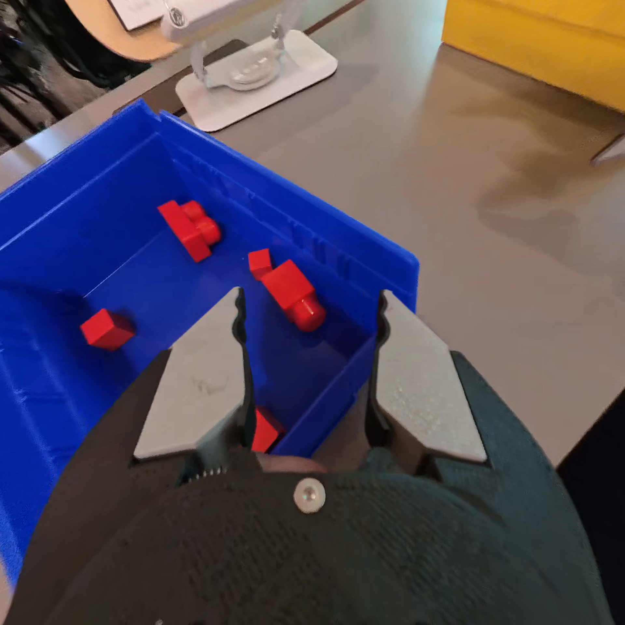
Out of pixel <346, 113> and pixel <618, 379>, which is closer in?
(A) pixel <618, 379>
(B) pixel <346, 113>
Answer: (A)
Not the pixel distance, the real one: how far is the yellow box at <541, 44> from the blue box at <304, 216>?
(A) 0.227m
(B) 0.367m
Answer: (B)
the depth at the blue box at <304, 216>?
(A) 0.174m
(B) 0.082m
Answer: (A)
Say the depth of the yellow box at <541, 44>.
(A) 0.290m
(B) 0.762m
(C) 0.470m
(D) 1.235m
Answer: (A)
